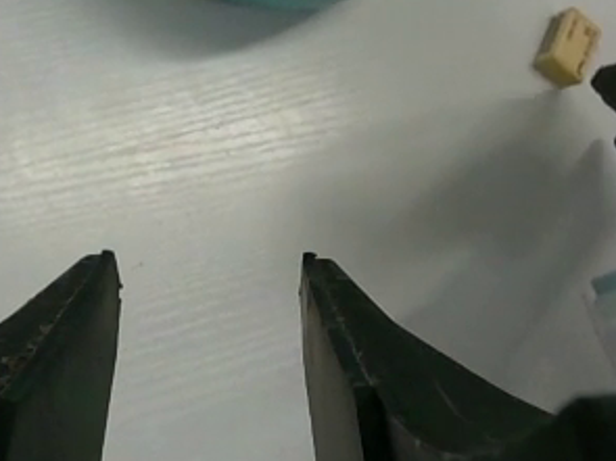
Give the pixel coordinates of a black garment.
can't see any black garment
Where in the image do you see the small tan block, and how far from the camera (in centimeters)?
566,46, 40.5 cm
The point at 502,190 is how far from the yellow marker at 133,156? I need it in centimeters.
not visible
